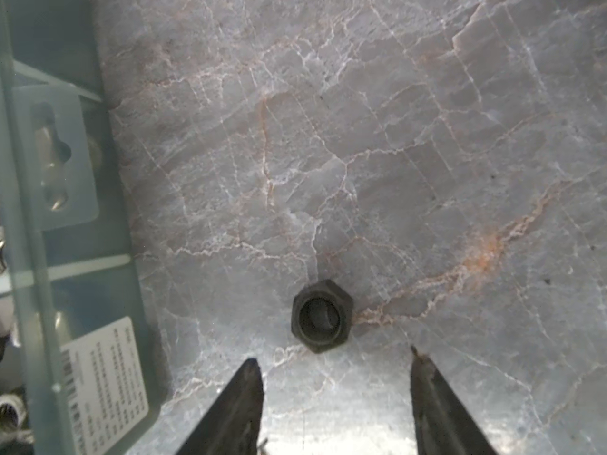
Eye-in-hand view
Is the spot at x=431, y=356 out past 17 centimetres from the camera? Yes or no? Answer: No.
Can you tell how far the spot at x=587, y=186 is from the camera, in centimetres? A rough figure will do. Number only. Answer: 10
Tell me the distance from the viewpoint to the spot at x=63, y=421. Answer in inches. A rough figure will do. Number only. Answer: 4
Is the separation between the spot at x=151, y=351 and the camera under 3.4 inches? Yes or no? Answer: No.
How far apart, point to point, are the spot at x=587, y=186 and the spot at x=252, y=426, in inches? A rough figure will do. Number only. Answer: 5
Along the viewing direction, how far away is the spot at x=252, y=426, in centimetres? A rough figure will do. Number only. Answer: 9
